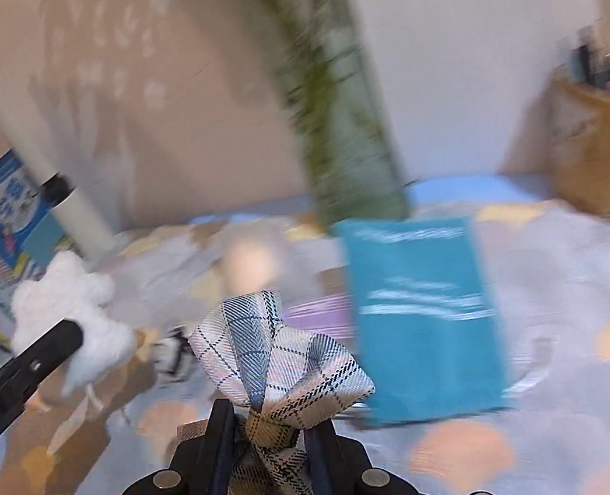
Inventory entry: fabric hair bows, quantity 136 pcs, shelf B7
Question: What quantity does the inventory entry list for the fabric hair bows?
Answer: 136 pcs

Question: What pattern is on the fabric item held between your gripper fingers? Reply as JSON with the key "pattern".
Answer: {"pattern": "plaid"}

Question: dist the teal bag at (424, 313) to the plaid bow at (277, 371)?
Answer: Looks like 0.101 m.

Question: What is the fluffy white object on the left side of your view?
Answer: It looks like a small white plush toy.

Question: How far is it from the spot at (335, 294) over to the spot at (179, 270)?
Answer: Somewhere around 0.146 m.

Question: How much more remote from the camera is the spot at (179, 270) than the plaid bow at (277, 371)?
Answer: by 0.193 m

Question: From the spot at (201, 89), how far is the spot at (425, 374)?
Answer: Somewhere around 0.332 m.

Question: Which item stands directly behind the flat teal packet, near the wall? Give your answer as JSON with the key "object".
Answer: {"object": "clear greenish glass vase or bottle"}

